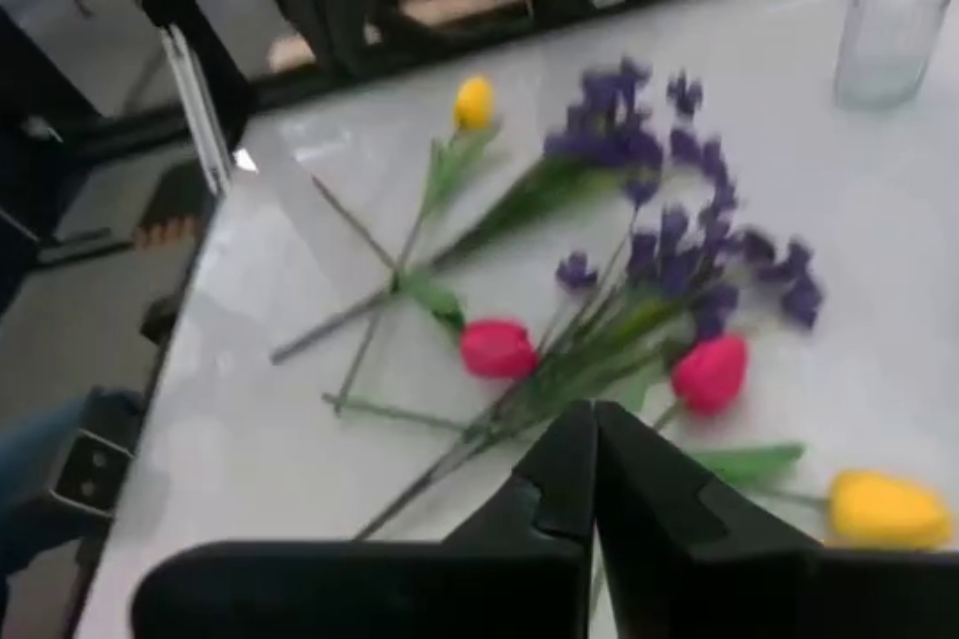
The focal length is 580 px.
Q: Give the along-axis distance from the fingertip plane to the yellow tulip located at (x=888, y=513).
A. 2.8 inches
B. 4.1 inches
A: B. 4.1 inches
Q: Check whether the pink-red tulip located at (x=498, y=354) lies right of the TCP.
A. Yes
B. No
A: B. No
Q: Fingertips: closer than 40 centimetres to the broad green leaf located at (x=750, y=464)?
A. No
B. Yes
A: B. Yes
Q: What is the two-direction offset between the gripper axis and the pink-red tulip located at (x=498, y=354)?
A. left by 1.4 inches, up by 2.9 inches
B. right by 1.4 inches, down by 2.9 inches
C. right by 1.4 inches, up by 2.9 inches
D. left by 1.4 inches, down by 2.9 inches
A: D. left by 1.4 inches, down by 2.9 inches
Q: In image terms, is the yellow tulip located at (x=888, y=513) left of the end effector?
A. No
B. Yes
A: A. No
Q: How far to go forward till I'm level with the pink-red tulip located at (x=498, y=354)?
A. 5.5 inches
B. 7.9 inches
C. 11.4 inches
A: B. 7.9 inches
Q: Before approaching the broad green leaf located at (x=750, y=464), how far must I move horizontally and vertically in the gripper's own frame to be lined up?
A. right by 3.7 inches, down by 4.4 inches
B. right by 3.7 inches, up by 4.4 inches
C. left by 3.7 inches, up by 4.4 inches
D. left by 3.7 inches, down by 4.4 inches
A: A. right by 3.7 inches, down by 4.4 inches
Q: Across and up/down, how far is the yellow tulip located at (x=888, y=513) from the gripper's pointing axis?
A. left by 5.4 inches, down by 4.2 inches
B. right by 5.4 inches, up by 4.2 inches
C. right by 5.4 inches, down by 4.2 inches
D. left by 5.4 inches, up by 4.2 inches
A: C. right by 5.4 inches, down by 4.2 inches
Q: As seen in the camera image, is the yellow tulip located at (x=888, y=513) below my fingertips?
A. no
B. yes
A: B. yes
